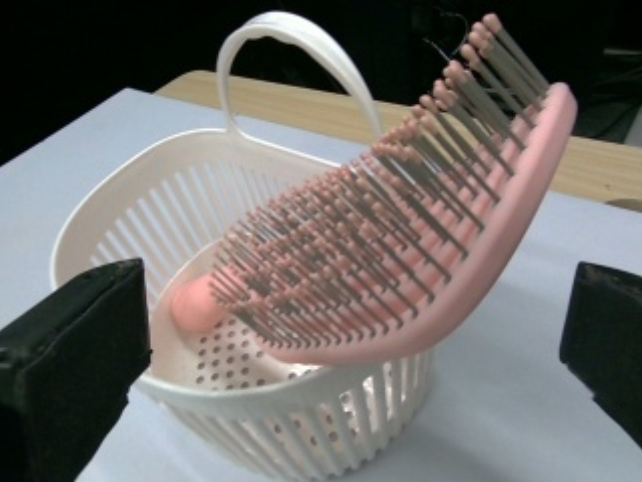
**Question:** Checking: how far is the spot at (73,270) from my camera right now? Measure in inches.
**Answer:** 7.0in

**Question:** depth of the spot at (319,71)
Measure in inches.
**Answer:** 53.2in

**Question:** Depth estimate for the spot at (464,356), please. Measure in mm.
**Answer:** 218mm

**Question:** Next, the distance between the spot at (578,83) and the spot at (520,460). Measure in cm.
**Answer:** 133.4cm

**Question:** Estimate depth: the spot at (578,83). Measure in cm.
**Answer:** 122.7cm

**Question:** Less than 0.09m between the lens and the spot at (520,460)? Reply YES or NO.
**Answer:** NO

